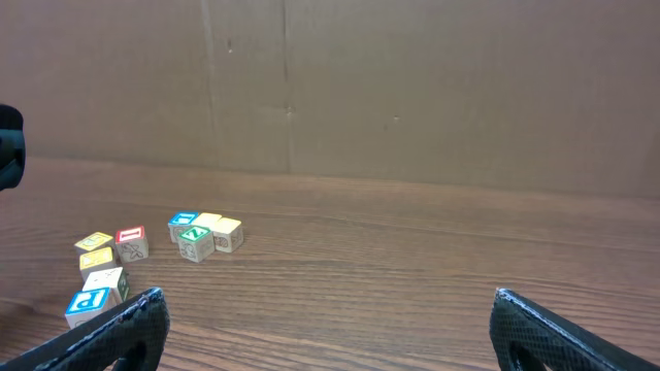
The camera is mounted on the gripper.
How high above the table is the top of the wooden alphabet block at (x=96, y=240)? 1.2 inches
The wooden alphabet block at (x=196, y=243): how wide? 1.5 inches
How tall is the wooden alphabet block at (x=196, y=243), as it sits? 1.3 inches
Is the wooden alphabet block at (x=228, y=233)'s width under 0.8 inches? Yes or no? no
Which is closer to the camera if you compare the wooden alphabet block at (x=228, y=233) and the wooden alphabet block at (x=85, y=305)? the wooden alphabet block at (x=85, y=305)
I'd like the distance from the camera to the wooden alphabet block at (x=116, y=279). 13.1 inches
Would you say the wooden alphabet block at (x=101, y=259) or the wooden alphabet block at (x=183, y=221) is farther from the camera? the wooden alphabet block at (x=183, y=221)
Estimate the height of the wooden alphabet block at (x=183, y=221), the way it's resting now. 1.3 inches
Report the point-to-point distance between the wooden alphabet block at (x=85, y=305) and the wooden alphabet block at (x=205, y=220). 6.3 inches
